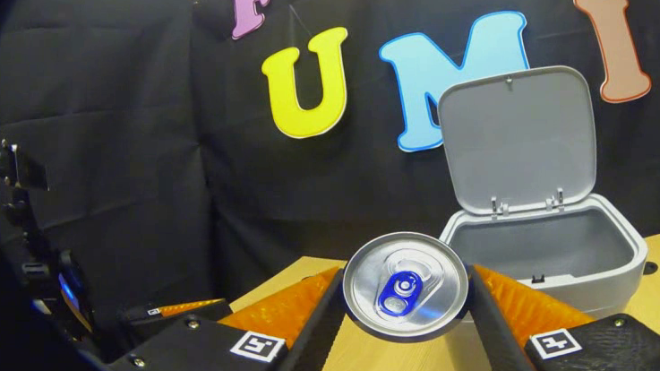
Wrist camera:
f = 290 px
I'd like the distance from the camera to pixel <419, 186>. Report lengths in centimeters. 65.2 centimeters
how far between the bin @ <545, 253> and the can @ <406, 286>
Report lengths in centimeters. 33.4 centimeters
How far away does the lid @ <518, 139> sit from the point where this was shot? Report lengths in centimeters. 28.6 centimeters
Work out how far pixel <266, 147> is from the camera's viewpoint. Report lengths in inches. 34.3 inches
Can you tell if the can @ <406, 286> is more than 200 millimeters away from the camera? no
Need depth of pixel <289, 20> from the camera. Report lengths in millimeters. 740 millimeters
